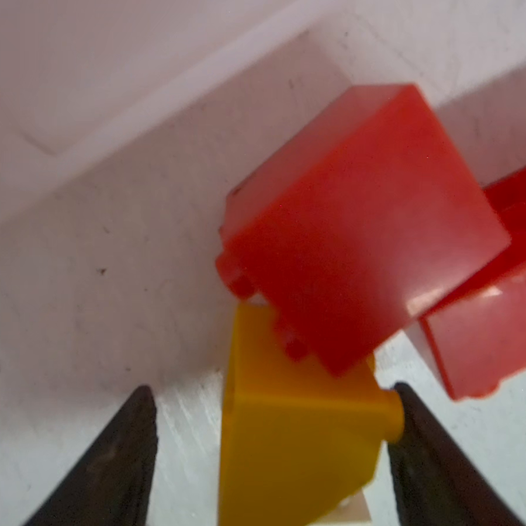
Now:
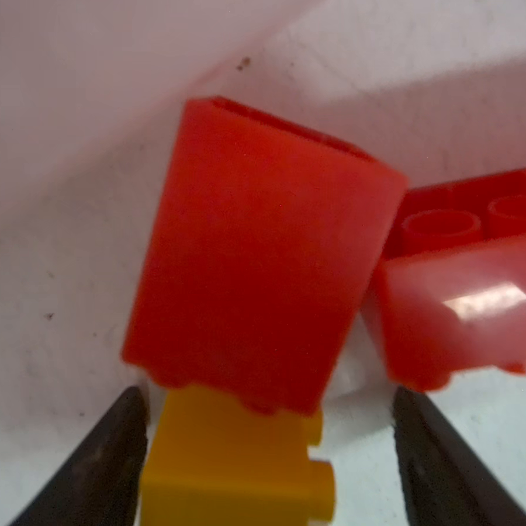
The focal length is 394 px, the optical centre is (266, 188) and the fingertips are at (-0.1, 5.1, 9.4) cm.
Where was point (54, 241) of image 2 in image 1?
[111, 197]
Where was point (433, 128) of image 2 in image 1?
[467, 98]
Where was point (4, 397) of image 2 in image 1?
[51, 354]
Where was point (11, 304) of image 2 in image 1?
[64, 258]
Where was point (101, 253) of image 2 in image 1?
[157, 209]
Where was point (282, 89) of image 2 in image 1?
[337, 56]
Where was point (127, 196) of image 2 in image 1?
[185, 153]
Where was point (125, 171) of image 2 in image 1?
[186, 129]
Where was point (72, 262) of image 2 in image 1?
[128, 217]
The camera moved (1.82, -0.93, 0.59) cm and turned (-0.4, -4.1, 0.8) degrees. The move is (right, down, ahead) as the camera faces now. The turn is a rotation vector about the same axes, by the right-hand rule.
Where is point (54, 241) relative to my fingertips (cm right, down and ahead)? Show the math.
In image 1: (111, 197)
Lens distortion: small
Corrected for the turn = (111, 197) rotated by (0.4, 4.1, -0.8) degrees = (143, 196)
Shift in x = 143 - 54 = 89 px
Pixels from centre = 143 - 266 = -123 px
Depth = (focal length * move right - pixels from centre * move ahead) / shift = (394 * 1.82 - (-123) * 0.59) / 89 = (717.08 - (-72.57)) / 89 = 789.65 / 89 = 8.9 cm
Right of the camera = (x - centre x) * depth / focal length = (54 - 266) * 8.9 / 394 = -4.8 cm
Down from the camera = (y - centre y) * depth / focal length = (241 - 188) * 8.9 / 394 = 1.2 cm
Offset = (right, down, depth) - fingertips = (-4.8, 1.2, 8.9) - (-0.1, 5.1, 9.4) = (-4.7, -3.9, -0.5) cm
Between the fingers? no
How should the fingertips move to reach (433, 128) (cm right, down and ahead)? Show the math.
In image 1: (467, 98)
Lens distortion: small
Corrected for the turn = (467, 98) rotated by (0.4, 4.1, -0.8) degrees = (503, 88)
Shift in x = 503 - 433 = 70 px
Pixels from centre = 503 - 266 = 237 px
Depth = (focal length * move right - pixels from centre * move ahead) / shift = (394 * 1.82 - 237 * 0.59) / 70 = (717.08 - 139.83) / 70 = 577.25 / 70 = 8.2 cm
Right of the camera = (x - centre x) * depth / focal length = (433 - 266) * 8.2 / 394 = 3.5 cm
Down from the camera = (y - centre y) * depth / focal length = (128 - 188) * 8.2 / 394 = -1.2 cm
Offset = (right, down, depth) - fingertips = (3.5, -1.2, 8.2) - (-0.1, 5.1, 9.4) = (3.6, -6.3, -1.2) cm
Between the fingers? no
